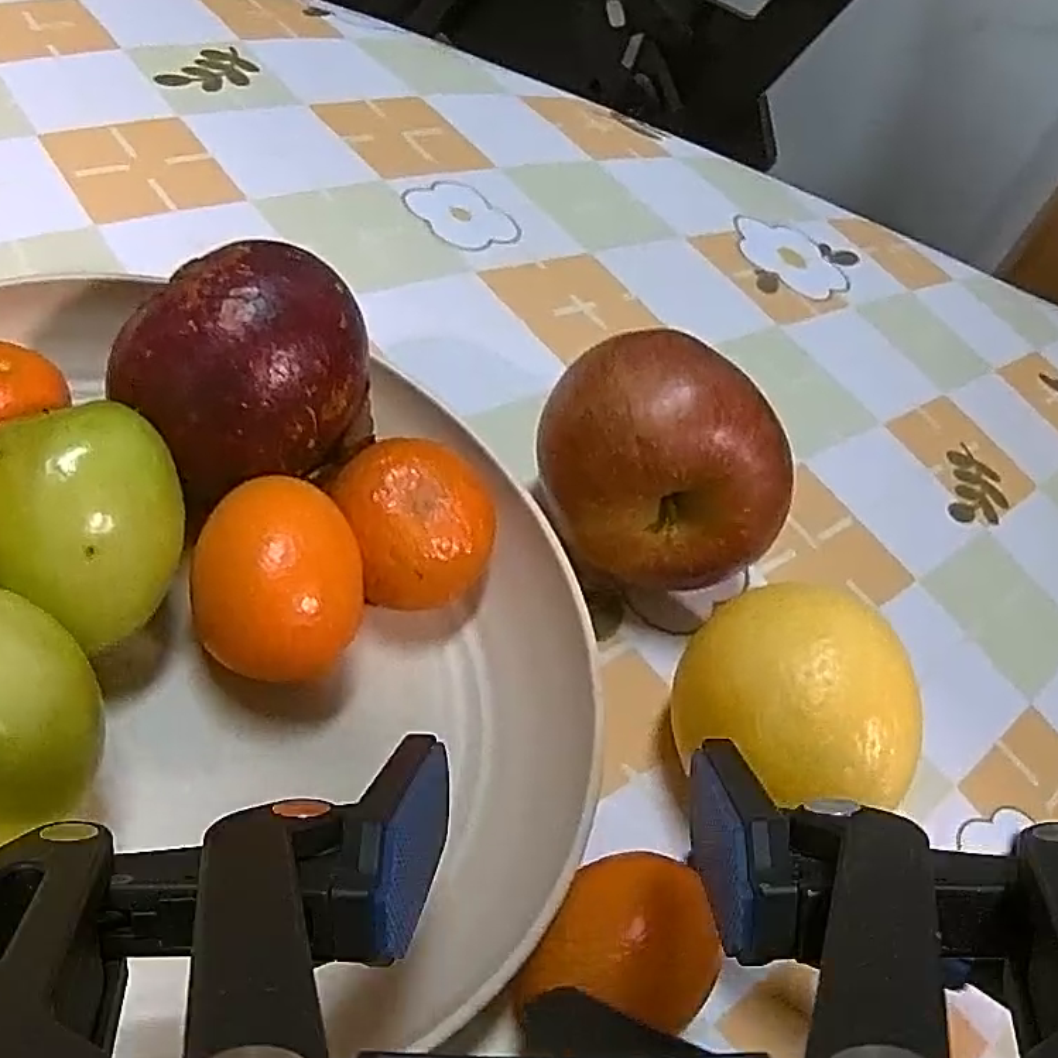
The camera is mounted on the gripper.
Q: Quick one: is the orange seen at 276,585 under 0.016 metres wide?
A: no
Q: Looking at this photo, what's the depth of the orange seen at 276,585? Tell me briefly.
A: The depth is 0.194 metres.
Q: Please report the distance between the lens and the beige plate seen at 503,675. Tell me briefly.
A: Depth: 0.231 metres.
